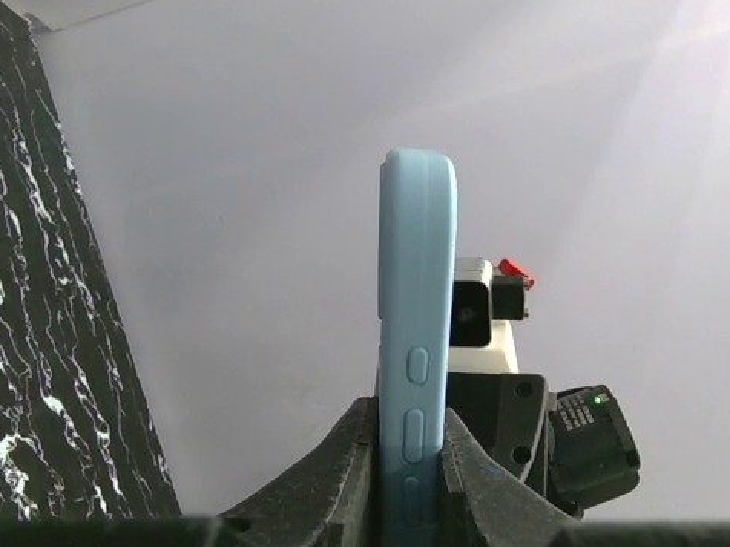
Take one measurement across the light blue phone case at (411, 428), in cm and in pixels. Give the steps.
Actual span ≈ 1.2 cm
Edge pixels: (379, 427), (443, 429)
Span in the image = √((443 - 379)² + (429 - 427)²) = 64 px
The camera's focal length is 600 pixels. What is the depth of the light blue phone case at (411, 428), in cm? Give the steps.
Distance = focal length · actual span / span in the image = 600 · 1.2 / 64 = 11.2 cm
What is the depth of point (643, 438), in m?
0.75
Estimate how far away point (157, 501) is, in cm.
71.0
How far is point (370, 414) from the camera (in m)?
0.13
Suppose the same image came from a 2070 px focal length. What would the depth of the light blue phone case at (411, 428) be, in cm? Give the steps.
Distance = focal length · actual span / span in the image = 2070 · 1.2 / 64 = 38.8 cm
